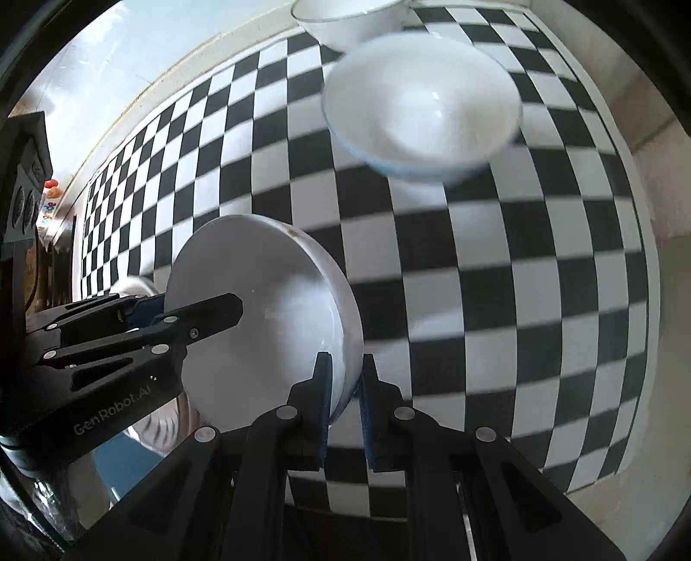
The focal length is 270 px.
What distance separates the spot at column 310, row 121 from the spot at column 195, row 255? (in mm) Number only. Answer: 133
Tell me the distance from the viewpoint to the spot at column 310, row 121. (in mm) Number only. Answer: 177
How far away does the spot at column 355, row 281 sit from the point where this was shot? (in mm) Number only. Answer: 174
